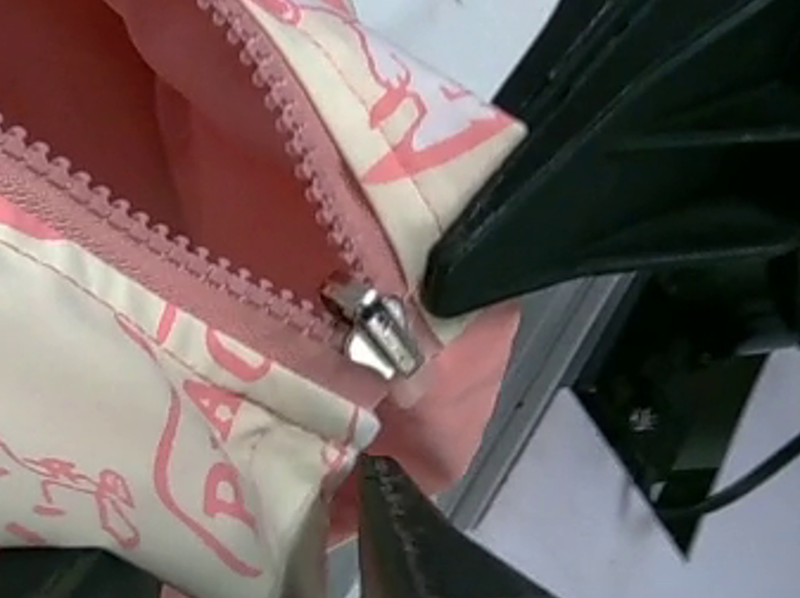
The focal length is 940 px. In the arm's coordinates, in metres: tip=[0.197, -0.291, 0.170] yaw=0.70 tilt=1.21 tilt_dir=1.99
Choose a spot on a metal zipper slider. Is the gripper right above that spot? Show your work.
Metal zipper slider: at (376, 326)
Going straight down, the gripper lands at: (259, 474)
Error right in the image ≈ 0.005 m
Error up in the image ≈ 0.020 m
Image right, in the arm's axes = (cos(yaw), sin(yaw)) = (cos(0.70), sin(0.70)) = (0.765, 0.644)
Image up, in the arm's axes = (-sin(yaw), cos(yaw)) = (-0.644, 0.765)
Move = error right × image right + error up × image up = 0.005 × (0.765, 0.644) + 0.020 × (-0.644, 0.765) = (-0.009, 0.019) m
New position = tip + move = (0.197, -0.291) + (-0.009, 0.019) = (0.188, -0.272) m
Distance to move = √((-0.009)² + 0.019²) = 0.021 m
Lined up (within 0.02 m)? 0.021 ≥ 0.02, so no
